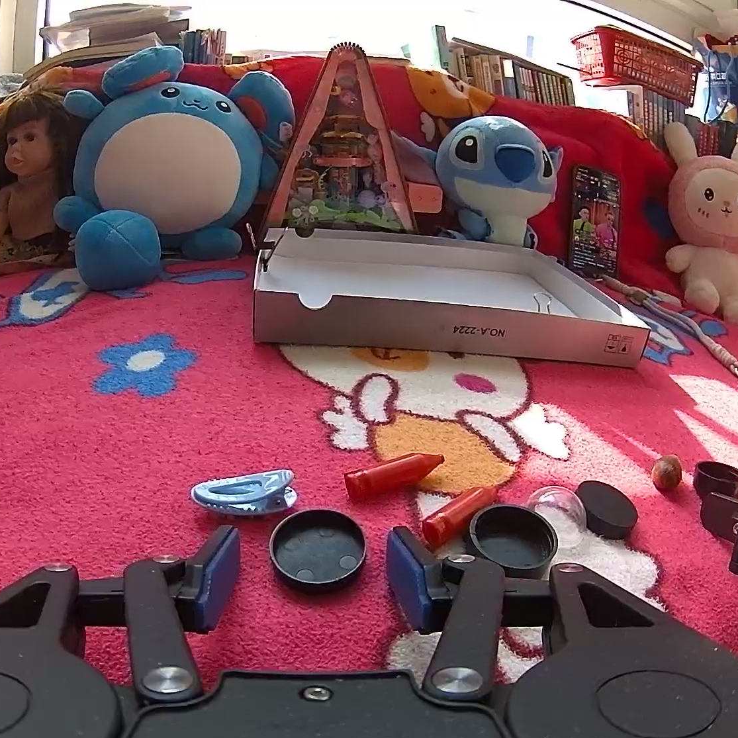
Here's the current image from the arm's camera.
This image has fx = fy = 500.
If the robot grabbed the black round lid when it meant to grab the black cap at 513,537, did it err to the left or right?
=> Left.
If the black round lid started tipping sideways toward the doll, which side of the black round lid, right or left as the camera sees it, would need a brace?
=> Left.
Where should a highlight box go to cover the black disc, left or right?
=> Right.
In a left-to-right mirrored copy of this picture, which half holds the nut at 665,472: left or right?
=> Left.
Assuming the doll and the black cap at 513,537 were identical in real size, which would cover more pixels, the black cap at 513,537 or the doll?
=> The black cap.
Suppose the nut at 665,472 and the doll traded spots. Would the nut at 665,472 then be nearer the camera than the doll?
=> No.
